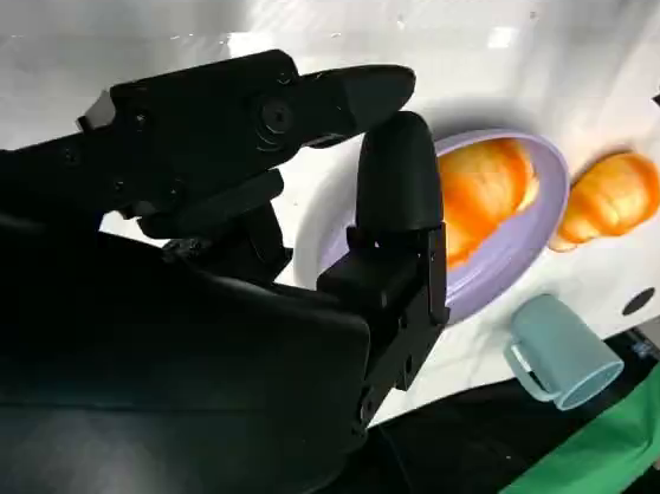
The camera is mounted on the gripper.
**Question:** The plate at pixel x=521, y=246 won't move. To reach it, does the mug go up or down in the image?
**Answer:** up

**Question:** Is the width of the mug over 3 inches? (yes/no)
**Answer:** Yes

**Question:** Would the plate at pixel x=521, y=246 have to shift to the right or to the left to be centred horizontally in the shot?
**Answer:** left

